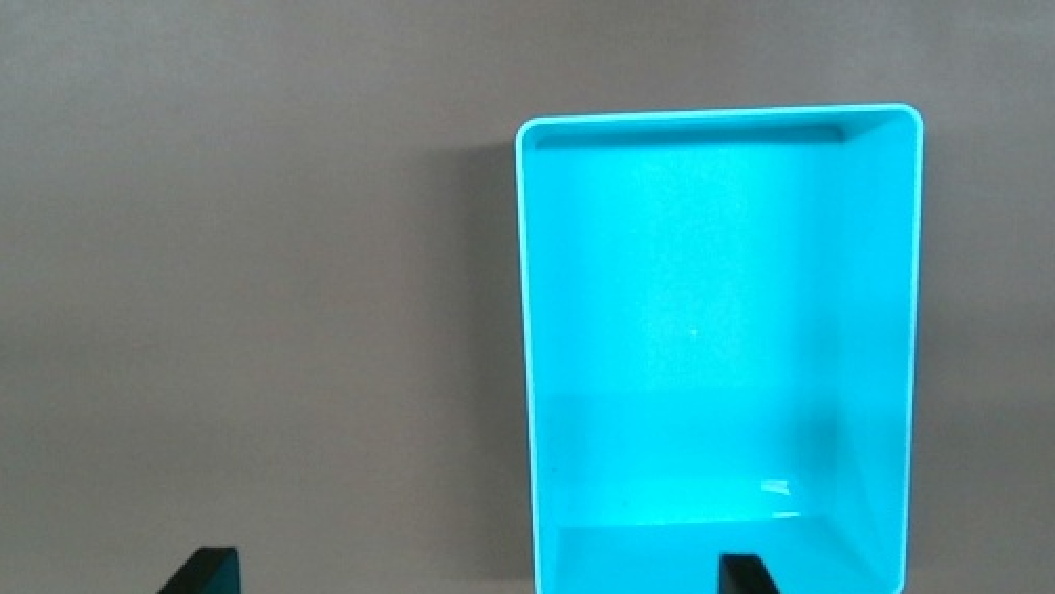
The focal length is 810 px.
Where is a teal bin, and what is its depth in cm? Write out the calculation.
Location: (718, 259)
Endpoints: (527, 367), (912, 351)
Size in pixels = √((912 - 527)² + (367 - 351)²) = 385 px
Real size ≈ 26.3 cm
Distance = focal length × real size / size in pixels = 810 × 26.3 / 385 = 55.3 cm
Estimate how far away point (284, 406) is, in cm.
61.0
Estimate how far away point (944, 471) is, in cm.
61.7
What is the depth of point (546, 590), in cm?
52.7
